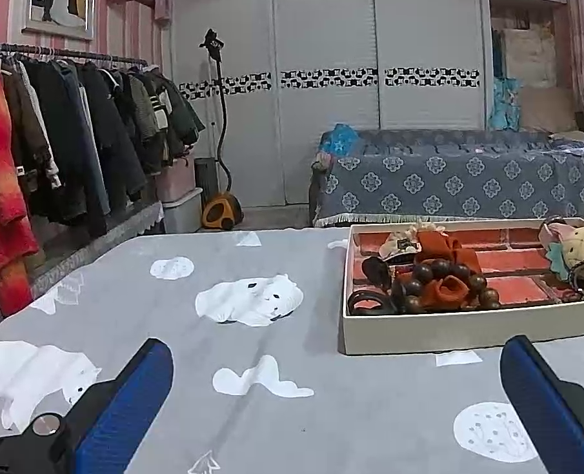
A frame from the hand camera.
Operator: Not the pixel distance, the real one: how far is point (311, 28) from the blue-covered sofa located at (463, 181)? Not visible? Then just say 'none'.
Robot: 2.432 m
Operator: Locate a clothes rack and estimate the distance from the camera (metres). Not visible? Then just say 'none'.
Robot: (31, 129), 1.160 m
